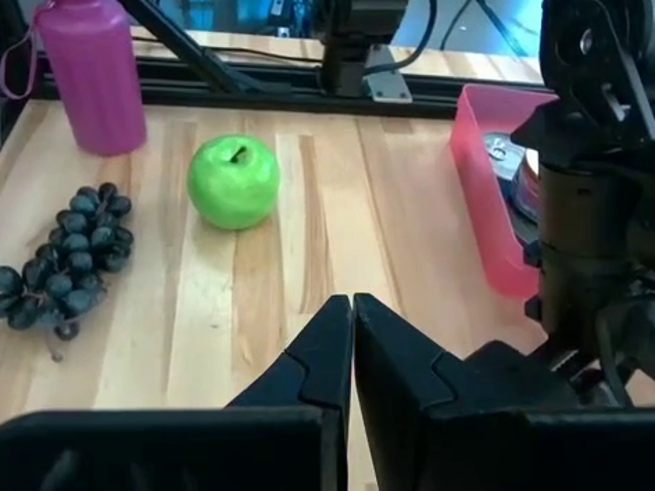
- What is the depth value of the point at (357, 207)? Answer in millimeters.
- The depth is 457 mm.
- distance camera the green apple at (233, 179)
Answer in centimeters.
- Roughly 36.6 cm.
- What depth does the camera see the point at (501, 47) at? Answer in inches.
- Approximately 109.9 in.
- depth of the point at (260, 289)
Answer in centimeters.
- That's 37.7 cm.
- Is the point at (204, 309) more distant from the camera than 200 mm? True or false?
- True
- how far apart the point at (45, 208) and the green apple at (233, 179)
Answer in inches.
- Around 7.1 in, point to point.
